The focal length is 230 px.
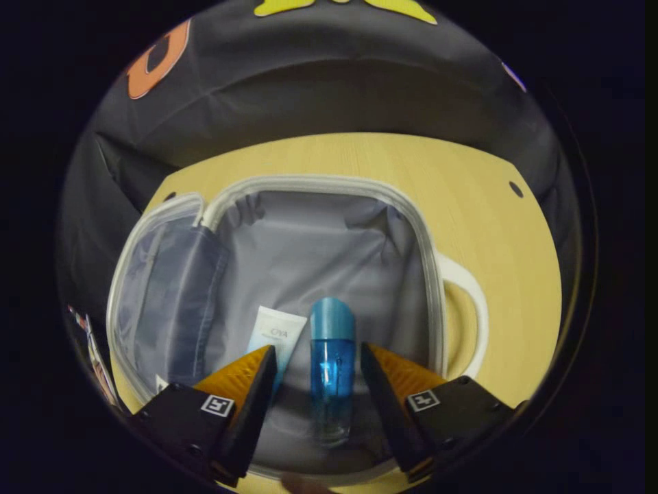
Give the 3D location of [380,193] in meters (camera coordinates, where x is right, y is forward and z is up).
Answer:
(0.049, 0.192, 0.056)

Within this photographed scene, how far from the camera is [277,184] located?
8.59 inches

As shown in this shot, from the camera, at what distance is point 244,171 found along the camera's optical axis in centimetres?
37.2

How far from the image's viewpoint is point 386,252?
0.744 ft

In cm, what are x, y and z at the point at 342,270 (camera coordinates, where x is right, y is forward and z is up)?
(1.4, 22.5, -2.8)

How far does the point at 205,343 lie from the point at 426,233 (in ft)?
0.765

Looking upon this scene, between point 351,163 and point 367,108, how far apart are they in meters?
0.156

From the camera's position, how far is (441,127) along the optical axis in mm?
346

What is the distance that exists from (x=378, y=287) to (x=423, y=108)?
0.398 m

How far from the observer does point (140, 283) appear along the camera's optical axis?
245 mm

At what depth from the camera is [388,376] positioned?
0.305 feet

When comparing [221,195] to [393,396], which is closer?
[393,396]

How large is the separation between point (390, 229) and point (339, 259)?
0.215 ft

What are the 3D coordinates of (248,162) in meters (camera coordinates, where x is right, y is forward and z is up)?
(-0.163, 0.389, 0.199)

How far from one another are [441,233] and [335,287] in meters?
0.152

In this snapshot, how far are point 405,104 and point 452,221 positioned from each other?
0.283 m

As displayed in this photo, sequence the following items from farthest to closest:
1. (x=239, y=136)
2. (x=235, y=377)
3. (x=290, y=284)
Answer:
1. (x=239, y=136)
2. (x=290, y=284)
3. (x=235, y=377)

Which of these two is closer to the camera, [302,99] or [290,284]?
[290,284]

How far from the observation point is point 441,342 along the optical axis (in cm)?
11.7

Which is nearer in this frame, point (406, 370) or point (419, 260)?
point (406, 370)

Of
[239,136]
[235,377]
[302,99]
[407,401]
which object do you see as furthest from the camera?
[239,136]

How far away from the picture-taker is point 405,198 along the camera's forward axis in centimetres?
17.5

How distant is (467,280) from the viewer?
0.156m
